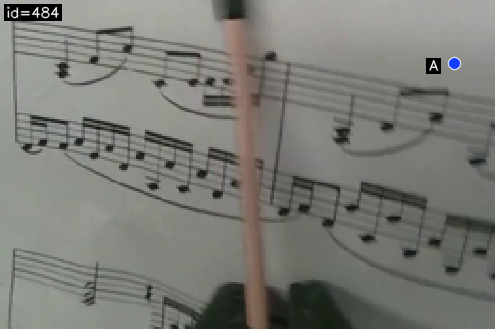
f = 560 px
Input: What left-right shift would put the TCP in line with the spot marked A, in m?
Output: My estimate is 0.023 m to the right.
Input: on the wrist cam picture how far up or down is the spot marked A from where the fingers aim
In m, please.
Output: Moving 0.047 m up aligns it.
